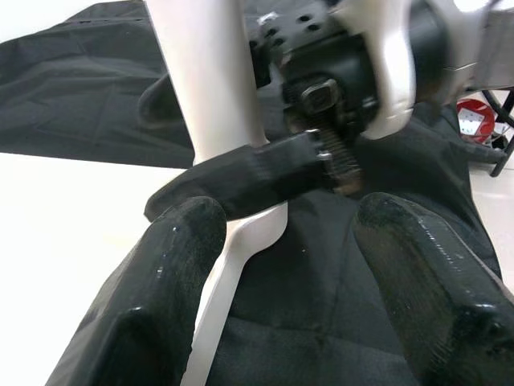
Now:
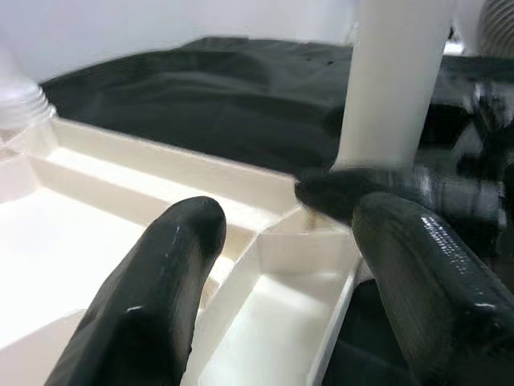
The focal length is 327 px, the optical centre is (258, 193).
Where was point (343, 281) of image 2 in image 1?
[237, 264]
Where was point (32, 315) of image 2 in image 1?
out of view
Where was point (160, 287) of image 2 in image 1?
on the gripper
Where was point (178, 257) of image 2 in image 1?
on the gripper
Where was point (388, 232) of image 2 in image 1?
on the gripper
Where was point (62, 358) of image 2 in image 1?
on the gripper
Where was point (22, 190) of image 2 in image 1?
out of view
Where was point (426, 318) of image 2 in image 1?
on the gripper
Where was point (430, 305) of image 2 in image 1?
on the gripper
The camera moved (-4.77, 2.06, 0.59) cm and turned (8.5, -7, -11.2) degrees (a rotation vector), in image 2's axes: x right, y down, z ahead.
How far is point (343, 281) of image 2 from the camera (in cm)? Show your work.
Same point in image 1: (237, 264)
Lens distortion: small
With the camera's turn undone = (237, 264) rotated by (-8.5, 7, 11.2) degrees = (258, 315)
Disparity in x = 258 - 343 = -85 px
Pixels from centre = 258 - 258 = 0 px
Depth = (focal length * move right - pixels from centre * move ahead) / disparity = (327 * (-4.77) - 0 * 0.59) / (-85) = (-1559.79 - 0) / (-85) = -1559.79 / (-85) = 18.4 cm
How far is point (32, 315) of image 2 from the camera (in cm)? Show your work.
Same point in image 1: out of view, so can't triangulate
Depth: about 19.3 cm
